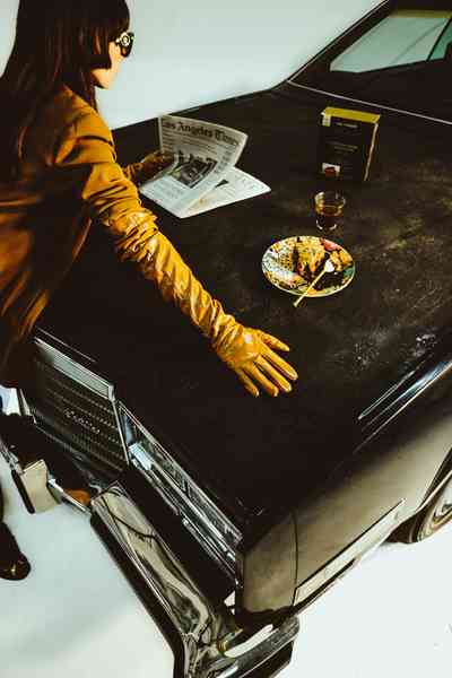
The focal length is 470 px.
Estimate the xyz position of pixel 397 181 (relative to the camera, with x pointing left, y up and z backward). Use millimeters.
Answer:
(-571, 525, -1579)

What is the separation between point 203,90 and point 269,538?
2303mm

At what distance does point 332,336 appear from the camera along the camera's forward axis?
105 cm

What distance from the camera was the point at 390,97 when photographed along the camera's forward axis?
2002 mm

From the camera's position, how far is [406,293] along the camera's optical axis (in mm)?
1149

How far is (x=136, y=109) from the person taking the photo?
2.26m

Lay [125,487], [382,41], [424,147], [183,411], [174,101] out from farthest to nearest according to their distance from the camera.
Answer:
[382,41] → [174,101] → [424,147] → [125,487] → [183,411]

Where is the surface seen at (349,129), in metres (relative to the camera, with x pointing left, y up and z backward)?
(-0.40, 0.69, -1.55)

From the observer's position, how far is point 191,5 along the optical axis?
7.00 ft

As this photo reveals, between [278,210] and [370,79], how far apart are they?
1079 millimetres

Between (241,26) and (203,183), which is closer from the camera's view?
(203,183)

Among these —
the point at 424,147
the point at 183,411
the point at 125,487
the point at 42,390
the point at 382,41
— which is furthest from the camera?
the point at 382,41

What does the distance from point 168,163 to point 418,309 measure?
97 cm

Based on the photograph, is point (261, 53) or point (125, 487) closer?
point (125, 487)

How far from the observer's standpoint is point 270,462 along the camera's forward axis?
83 cm

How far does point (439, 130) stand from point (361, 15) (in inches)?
59.9

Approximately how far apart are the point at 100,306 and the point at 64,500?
68 centimetres

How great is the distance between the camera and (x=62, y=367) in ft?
3.70

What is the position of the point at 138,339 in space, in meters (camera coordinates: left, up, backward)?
(0.20, 0.00, -1.09)

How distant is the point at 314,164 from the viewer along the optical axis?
1.71 metres

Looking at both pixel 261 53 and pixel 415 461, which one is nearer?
pixel 415 461

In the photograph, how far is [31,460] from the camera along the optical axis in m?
1.31

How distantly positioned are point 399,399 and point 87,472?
3.03 feet
